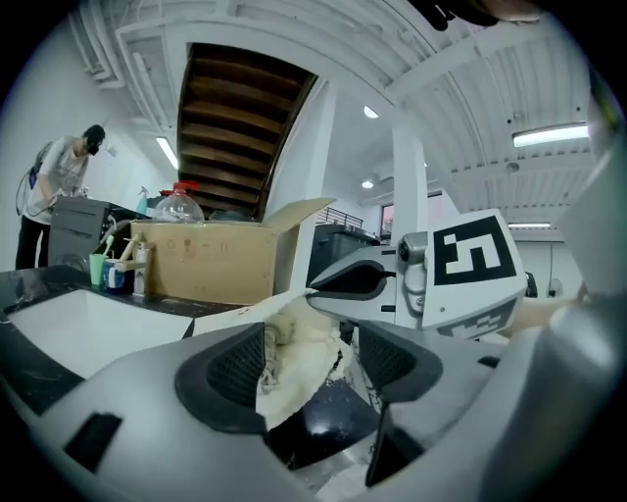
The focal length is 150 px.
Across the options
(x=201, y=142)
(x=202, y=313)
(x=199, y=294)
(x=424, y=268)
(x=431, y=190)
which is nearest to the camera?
(x=424, y=268)

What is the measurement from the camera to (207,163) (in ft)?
5.323

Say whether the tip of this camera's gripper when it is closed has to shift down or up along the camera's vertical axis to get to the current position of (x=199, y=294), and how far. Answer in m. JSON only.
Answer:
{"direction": "down", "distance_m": 0.096}

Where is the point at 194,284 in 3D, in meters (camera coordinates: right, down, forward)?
(-0.395, 0.114, 0.419)

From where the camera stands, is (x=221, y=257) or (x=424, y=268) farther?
(x=221, y=257)

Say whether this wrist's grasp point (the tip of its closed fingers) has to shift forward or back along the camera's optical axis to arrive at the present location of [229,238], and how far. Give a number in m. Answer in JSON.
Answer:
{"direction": "forward", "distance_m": 0.332}

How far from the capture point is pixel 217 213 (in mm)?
1343

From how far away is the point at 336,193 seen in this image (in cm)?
627.2

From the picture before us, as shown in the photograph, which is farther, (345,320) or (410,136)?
(410,136)

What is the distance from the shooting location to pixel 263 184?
2013 millimetres

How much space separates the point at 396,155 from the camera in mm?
1277

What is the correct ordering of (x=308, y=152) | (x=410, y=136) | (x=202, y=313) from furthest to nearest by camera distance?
(x=410, y=136) → (x=308, y=152) → (x=202, y=313)

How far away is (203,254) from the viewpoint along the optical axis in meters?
0.417

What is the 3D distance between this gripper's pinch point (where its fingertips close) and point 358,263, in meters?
0.084

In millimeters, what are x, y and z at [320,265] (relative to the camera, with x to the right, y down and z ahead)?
(67, 99, 1044)

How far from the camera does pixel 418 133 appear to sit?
3.794ft

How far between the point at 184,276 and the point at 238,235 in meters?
0.233

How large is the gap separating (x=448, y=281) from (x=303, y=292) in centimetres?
14.4

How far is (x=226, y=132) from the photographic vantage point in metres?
1.336

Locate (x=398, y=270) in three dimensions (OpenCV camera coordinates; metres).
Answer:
(0.085, 0.018, 0.132)

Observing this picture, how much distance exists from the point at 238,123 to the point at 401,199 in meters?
1.913

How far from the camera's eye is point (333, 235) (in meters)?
1.008

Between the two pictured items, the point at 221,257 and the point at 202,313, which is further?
the point at 221,257

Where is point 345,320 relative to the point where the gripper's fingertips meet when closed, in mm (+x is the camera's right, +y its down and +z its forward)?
(27, 17, 31)

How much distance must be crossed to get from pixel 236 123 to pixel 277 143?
1.778 ft

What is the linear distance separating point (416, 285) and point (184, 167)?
103.07 inches

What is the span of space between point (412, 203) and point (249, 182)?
2.064 m
